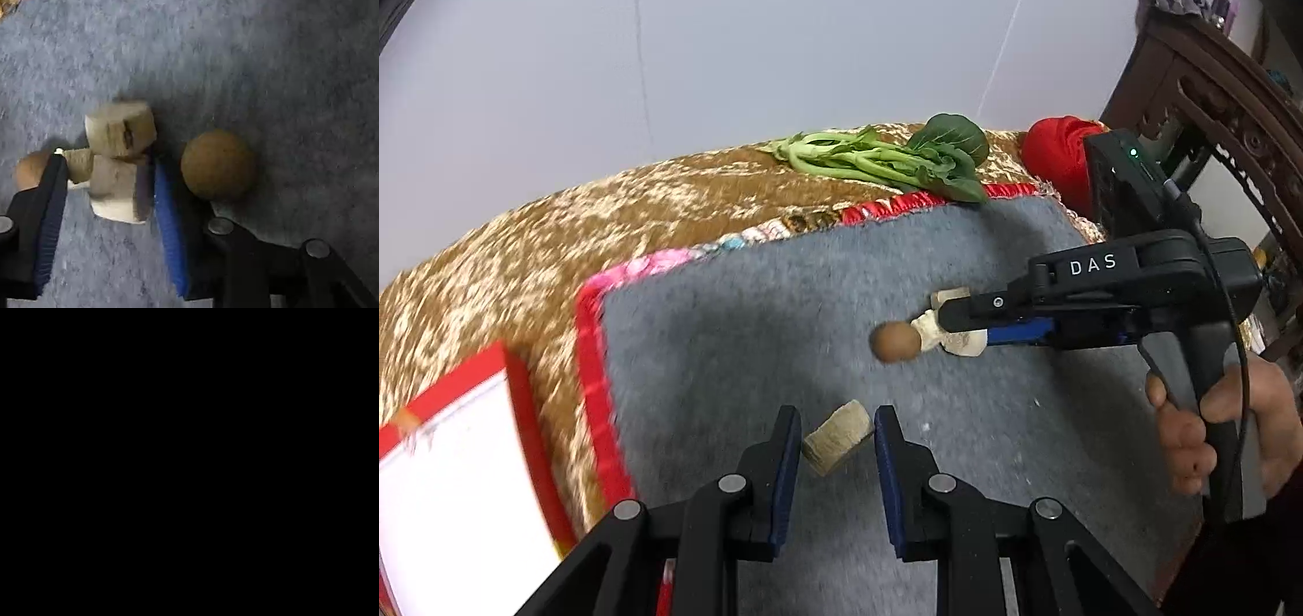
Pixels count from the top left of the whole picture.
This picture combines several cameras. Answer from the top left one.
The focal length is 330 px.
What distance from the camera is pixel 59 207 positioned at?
0.101m

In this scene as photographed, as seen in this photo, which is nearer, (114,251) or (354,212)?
(354,212)

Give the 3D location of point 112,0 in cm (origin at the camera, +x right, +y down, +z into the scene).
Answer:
(-2.9, -5.9, 11.5)

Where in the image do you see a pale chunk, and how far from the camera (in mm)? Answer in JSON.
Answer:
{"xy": [120, 194], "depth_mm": 111}

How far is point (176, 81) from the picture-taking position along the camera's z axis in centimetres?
11.1

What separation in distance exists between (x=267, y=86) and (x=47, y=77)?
10.1 centimetres

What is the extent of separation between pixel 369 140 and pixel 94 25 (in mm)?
110

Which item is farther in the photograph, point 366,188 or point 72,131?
point 72,131

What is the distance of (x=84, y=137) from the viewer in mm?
134

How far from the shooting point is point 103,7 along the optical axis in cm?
11.8

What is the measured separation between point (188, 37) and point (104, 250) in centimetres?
9.5

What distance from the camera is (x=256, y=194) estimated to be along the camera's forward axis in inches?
4.16

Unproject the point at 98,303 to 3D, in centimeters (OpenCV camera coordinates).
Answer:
(-3.8, 7.3, 14.2)

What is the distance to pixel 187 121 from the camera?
0.112m

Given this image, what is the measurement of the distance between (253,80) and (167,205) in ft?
0.148

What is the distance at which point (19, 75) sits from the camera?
148mm

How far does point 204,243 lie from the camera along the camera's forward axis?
85mm

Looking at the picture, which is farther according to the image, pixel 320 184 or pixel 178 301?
pixel 178 301
